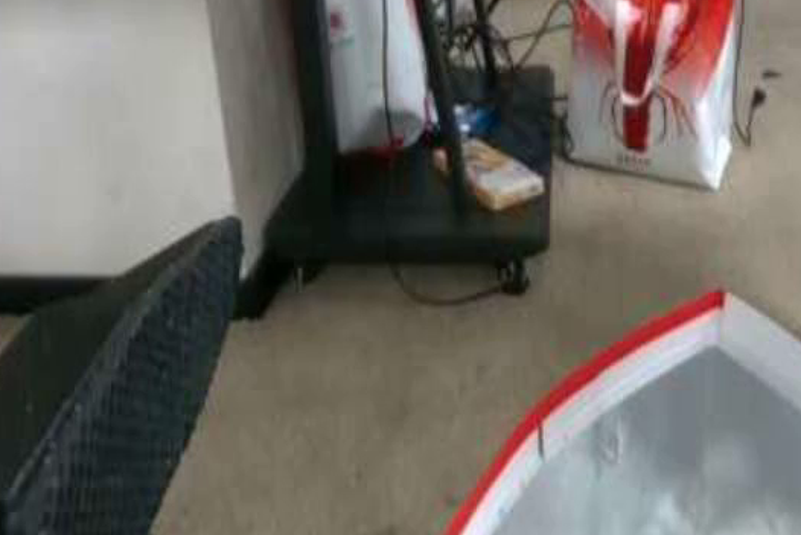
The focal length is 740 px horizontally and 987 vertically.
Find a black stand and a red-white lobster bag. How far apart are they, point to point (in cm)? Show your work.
Black stand: pixel (352, 209), depth ≈ 108.5 cm
Red-white lobster bag: pixel (652, 90), depth ≈ 125.3 cm
Offset in the image plane ≈ 50.2 cm
Depth offset = 125.3 − 108.5 = 16.8 cm
Straight-line distance = √(offset in the image plane² + depth offset²) = √(50.2² + 16.8²) = 52.9 cm
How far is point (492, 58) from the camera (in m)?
1.438
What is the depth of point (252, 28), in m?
1.009
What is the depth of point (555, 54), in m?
1.884
